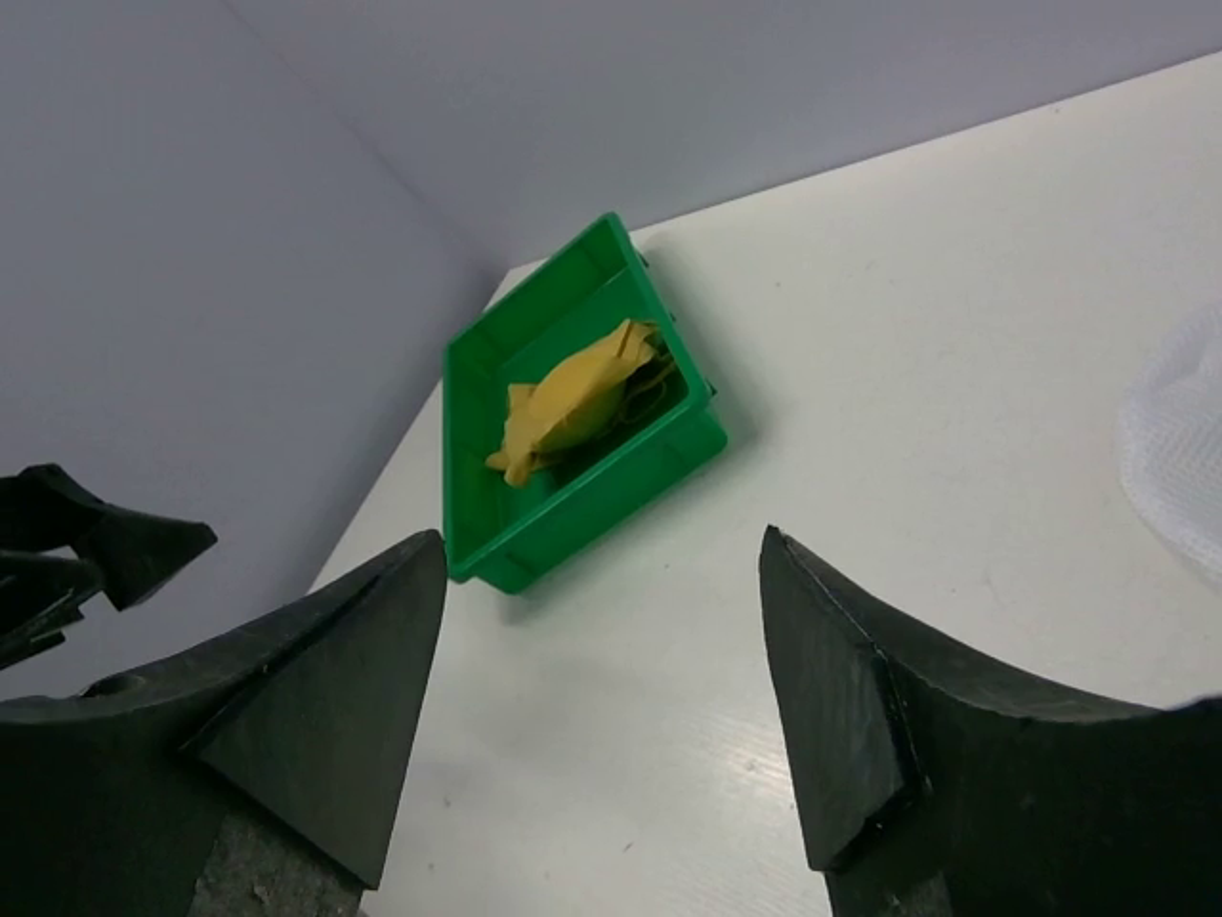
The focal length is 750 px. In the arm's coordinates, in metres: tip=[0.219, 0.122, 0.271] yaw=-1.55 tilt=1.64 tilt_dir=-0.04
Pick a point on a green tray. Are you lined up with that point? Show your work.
Green tray: pixel (506, 535)
Where the gripper would land if lowered vertically: (1015, 877)
Error right in the picture ≈ -0.256 m
Error up in the picture ≈ 0.254 m
Picture right, in the arm's axes = (cos(yaw), sin(yaw)) = (cos(-1.55), sin(-1.55)) = (0.021, -1.000)
Picture up, in the arm's axes = (-sin(yaw), cos(yaw)) = (1.000, 0.021)
Move = error right · picture right + error up · picture up = -0.256 · (0.021, -1.000) + 0.254 · (1.000, 0.021) = (0.249, 0.261) m
Goal = tip + move = (0.219, 0.122) + (0.249, 0.261) = (0.468, 0.383) m
Distance to move = √(0.249² + 0.261²) = 0.361 m
Lined up (within 0.02 m)? 0.361 ≥ 0.02, so no
